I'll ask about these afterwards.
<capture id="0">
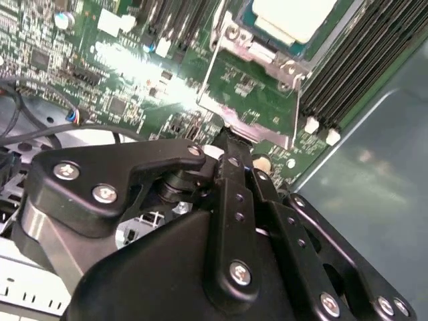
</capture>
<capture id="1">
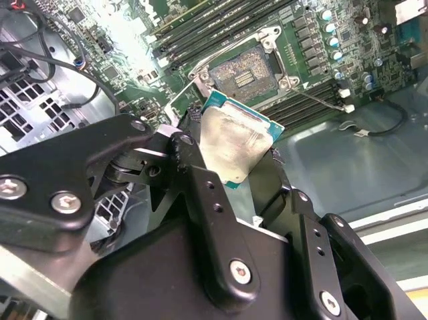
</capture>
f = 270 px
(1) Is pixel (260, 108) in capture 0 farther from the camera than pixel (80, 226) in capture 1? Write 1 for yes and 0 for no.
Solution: 1
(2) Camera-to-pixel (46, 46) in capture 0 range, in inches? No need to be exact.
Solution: 7 inches
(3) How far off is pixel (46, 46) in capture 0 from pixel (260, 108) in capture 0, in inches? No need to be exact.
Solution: 6 inches
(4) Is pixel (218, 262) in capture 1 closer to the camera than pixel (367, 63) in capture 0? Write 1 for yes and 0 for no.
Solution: 1
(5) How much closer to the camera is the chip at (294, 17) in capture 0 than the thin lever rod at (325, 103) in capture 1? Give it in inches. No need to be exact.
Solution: 5 inches
